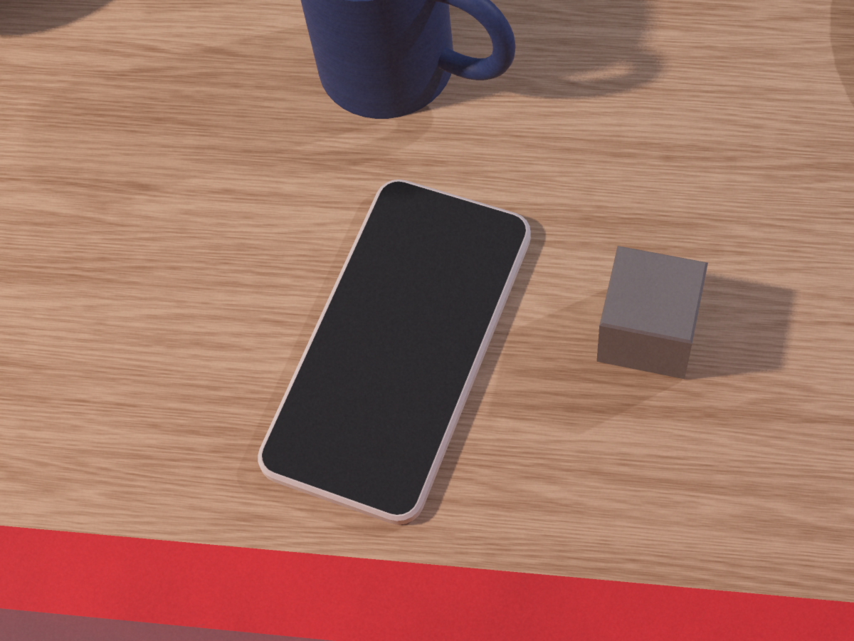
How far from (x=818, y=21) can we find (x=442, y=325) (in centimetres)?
23.7

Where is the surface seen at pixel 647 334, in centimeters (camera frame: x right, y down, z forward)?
(8.8, 0.6, 58.3)

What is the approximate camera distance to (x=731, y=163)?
65.7 centimetres

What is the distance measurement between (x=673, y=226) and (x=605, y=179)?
3.8cm

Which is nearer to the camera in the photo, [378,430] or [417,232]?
[378,430]

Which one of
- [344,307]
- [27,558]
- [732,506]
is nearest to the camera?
[27,558]

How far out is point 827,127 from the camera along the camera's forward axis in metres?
0.661

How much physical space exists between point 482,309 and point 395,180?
77 millimetres

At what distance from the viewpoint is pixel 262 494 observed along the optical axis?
0.605 metres

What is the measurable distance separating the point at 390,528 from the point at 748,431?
153 millimetres

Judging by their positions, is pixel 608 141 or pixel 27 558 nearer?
pixel 27 558

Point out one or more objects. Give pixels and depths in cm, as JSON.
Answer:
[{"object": "mug", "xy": [398, 51], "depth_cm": 63.7}]

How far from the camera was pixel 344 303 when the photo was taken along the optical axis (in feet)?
2.073

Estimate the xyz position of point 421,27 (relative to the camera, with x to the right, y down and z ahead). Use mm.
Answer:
(-2, -127, 632)

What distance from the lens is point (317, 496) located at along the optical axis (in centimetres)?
59.9

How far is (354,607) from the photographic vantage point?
1.112 ft

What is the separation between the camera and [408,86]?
662 millimetres

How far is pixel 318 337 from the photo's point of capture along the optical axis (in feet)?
2.052
